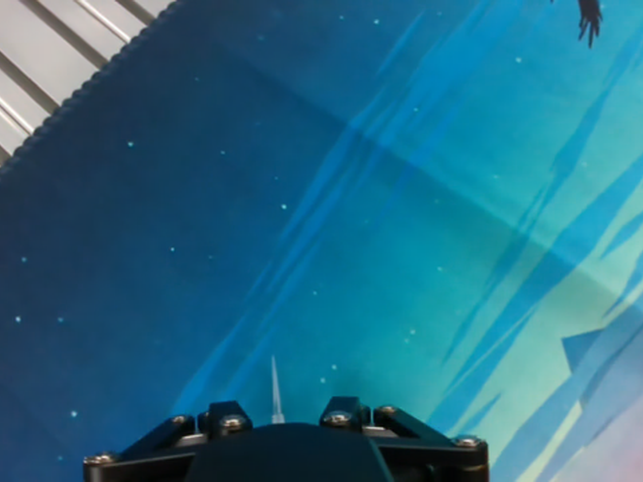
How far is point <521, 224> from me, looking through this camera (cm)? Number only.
31.8

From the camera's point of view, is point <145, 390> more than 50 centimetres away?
No.

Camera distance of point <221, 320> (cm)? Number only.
30.1

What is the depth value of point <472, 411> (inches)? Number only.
11.2

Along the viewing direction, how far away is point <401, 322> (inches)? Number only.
11.8

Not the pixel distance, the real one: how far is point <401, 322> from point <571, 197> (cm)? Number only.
11.2

